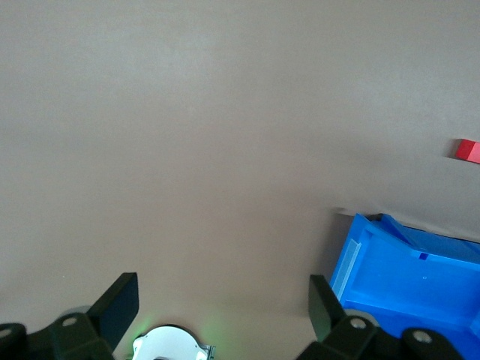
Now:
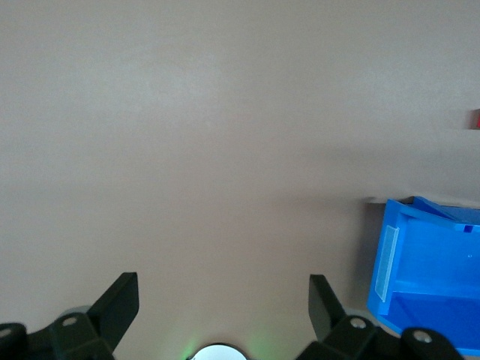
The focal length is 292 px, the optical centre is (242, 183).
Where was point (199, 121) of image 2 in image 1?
[180, 105]
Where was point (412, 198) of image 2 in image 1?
[381, 215]
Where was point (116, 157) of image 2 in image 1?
[91, 128]
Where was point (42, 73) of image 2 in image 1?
[19, 25]
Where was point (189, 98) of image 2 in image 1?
[174, 79]
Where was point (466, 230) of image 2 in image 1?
[421, 257]
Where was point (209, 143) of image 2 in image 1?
[188, 129]
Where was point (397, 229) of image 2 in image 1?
[359, 244]
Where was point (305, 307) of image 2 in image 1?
[261, 303]
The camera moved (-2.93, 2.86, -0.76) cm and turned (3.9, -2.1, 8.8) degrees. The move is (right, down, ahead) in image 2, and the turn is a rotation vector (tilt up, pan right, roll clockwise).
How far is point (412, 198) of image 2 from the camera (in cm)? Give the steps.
Match in image 1: (381, 215)
Lens distortion: small
Corrected for the turn = (381, 215) rotated by (-3.9, 2.1, -8.8) degrees = (400, 213)
Parallax in y = 213 - 198 = 15 px
Pixels from centre = 213 - 183 = 30 px
Depth = (focal length * move down - pixels from centre * move ahead) / parallax = (292 * 2.86 - 30 * (-0.76)) / 15 = (835.12 - (-22.8)) / 15 = 857.92 / 15 = 57.2 cm
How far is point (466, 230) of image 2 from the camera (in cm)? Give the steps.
Match in image 1: (421, 257)
Lens distortion: small
Corrected for the turn = (421, 257) rotated by (-3.9, 2.1, -8.8) degrees = (451, 250)
Parallax in y = 250 - 230 = 20 px
Pixels from centre = 250 - 183 = 67 px
Depth = (focal length * move down - pixels from centre * move ahead) / parallax = (292 * 2.86 - 67 * (-0.76)) / 20 = (835.12 - (-50.92)) / 20 = 886.04 / 20 = 44.3 cm
